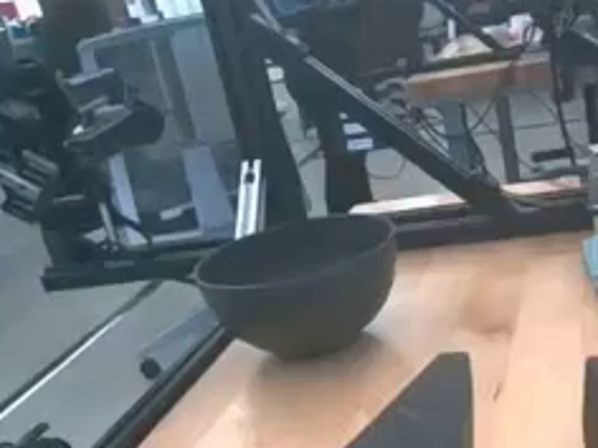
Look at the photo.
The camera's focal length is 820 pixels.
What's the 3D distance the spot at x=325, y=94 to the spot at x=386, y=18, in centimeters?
Straight line: 165.5 cm.
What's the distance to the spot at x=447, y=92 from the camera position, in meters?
It's about 2.030 m away.
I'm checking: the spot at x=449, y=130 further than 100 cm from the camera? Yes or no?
Yes
